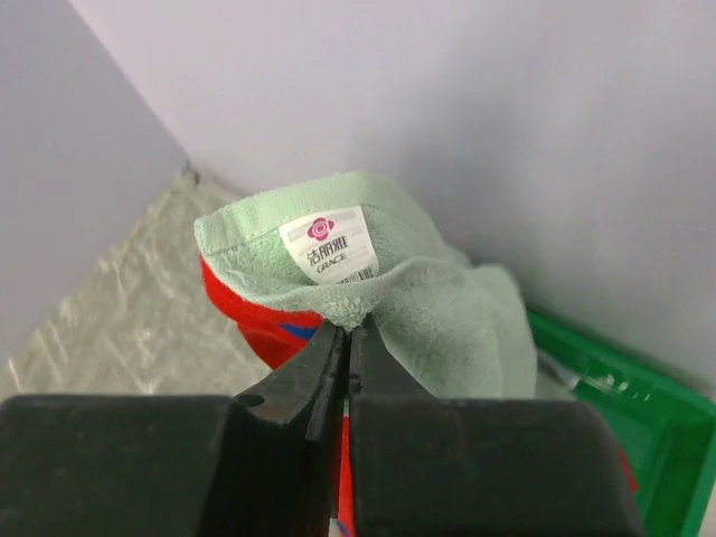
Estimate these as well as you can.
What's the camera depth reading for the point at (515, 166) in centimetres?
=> 30.2
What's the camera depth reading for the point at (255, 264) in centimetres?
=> 13.3
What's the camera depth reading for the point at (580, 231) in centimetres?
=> 32.1
